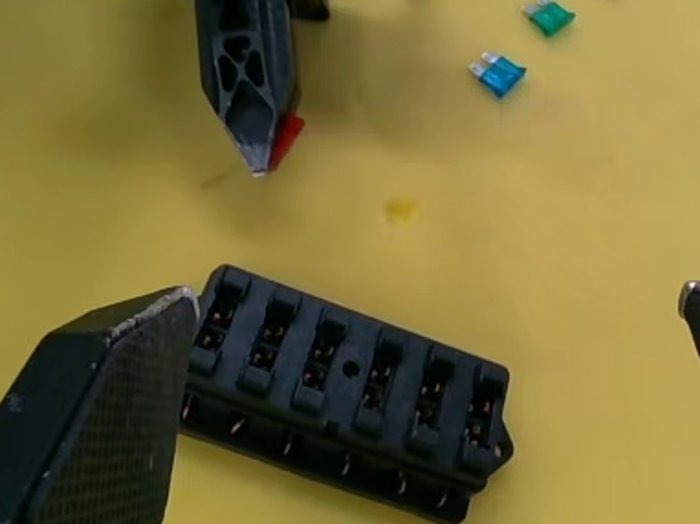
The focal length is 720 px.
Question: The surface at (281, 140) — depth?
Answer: Approximately 23.6cm

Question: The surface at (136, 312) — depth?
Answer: Approximately 8.5cm

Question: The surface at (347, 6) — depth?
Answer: Approximately 28.3cm

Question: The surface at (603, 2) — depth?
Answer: Approximately 31.4cm

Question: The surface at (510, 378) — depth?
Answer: Approximately 20.3cm

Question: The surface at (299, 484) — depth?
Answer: Approximately 19.9cm

